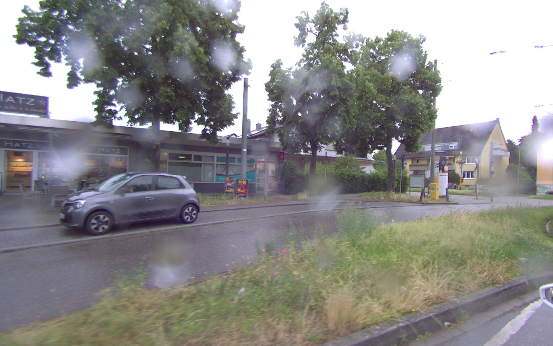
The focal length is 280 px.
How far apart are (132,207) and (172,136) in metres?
11.3

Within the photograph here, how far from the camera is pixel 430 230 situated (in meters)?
5.53

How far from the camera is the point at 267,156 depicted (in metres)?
23.1

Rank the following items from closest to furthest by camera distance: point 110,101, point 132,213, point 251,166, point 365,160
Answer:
1. point 132,213
2. point 110,101
3. point 251,166
4. point 365,160

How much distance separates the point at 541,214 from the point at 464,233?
34.7 feet

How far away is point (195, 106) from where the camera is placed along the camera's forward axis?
13.4 metres

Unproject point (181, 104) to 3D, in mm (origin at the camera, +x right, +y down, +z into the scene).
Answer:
(-4403, -3095, 12927)

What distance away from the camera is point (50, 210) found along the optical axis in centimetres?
967

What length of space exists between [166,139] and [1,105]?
790 centimetres

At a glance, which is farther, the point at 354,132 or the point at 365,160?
the point at 365,160

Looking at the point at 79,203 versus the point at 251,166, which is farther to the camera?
the point at 251,166

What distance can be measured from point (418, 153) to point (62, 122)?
63.5m

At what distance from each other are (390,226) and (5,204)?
13790 mm

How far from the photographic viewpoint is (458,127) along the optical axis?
6054cm

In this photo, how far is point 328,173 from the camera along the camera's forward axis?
25.1m

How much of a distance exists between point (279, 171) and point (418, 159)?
51.8m

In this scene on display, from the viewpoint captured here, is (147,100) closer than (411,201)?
Yes

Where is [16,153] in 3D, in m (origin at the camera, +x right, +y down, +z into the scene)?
(-18.20, -1.42, 19.68)

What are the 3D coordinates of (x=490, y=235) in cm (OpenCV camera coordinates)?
(406, 111, 542)

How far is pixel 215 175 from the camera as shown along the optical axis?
68.5ft

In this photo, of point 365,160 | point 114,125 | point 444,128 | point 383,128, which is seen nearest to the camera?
point 114,125

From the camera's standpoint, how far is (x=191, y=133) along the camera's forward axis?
18.5 metres

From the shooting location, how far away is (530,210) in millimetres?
12428
